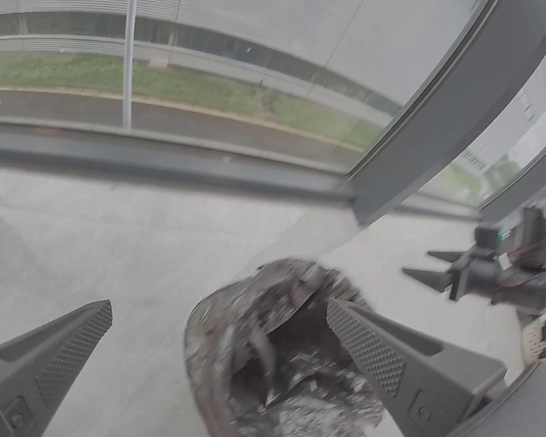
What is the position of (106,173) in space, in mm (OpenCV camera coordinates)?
(-378, -97, 431)

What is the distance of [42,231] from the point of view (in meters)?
0.311

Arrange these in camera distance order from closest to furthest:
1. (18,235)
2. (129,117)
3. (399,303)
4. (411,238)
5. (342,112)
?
(18,235)
(129,117)
(342,112)
(399,303)
(411,238)

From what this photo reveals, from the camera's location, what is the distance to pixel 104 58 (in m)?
0.291

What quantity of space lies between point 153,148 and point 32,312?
429 millimetres

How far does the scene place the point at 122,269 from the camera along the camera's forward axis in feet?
1.220

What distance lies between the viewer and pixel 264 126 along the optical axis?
21.08 inches

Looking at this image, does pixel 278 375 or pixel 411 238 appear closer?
pixel 278 375

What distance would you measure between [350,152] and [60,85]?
0.775 metres

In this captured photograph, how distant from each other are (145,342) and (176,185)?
0.345 m

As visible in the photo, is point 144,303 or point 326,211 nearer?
point 144,303

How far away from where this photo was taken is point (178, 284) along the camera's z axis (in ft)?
1.365

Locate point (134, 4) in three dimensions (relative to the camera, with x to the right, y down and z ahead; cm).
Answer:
(-20.7, -35.2, 23.3)

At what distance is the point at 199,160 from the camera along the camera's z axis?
52.2 centimetres

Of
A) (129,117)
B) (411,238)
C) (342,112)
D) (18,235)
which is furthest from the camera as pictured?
(411,238)

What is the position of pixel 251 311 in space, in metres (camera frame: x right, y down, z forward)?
(-0.018, 0.091, 0.220)

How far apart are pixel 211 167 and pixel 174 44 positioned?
287 mm

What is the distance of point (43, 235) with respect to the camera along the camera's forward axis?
1.018ft

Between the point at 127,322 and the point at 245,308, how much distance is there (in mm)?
271

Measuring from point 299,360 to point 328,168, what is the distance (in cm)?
55.5

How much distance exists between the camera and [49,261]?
300 millimetres

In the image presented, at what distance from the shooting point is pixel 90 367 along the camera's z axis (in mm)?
272

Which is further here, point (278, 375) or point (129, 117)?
point (129, 117)
